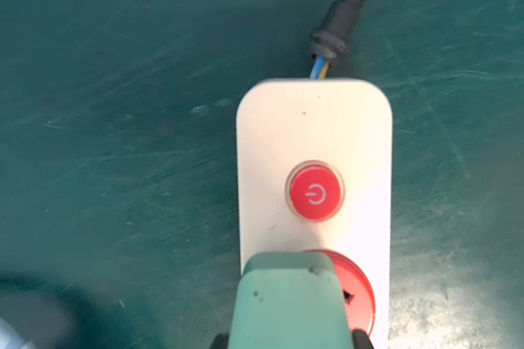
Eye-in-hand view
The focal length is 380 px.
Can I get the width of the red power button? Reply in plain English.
0.6 inches wide.
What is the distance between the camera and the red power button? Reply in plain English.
I'd estimate 4.3 inches.
